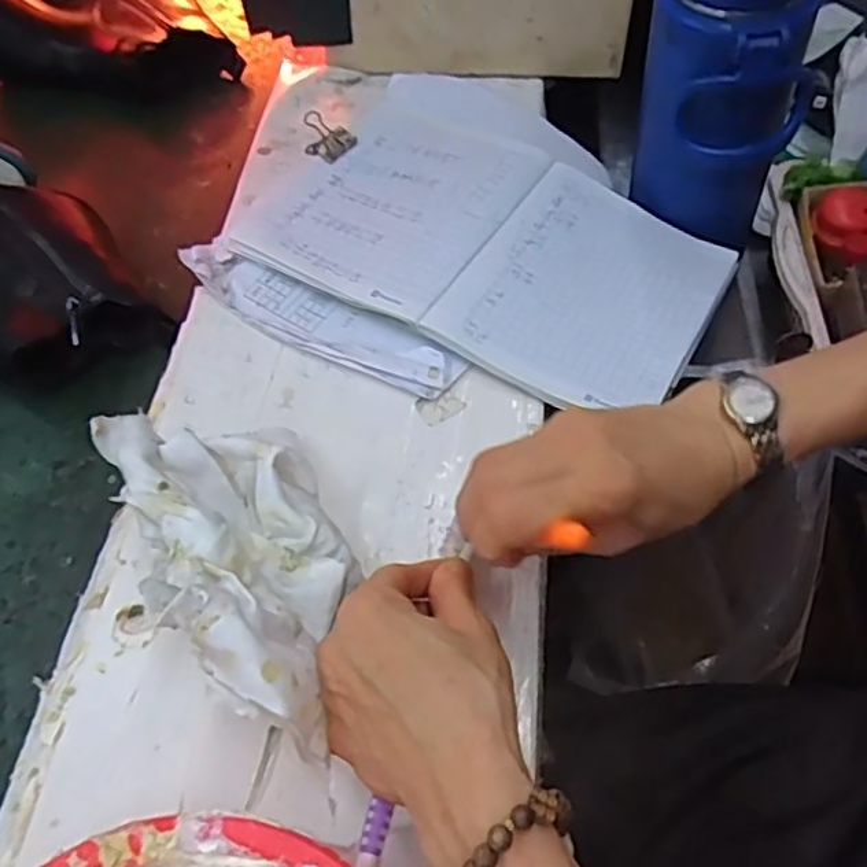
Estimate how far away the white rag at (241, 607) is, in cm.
36.9
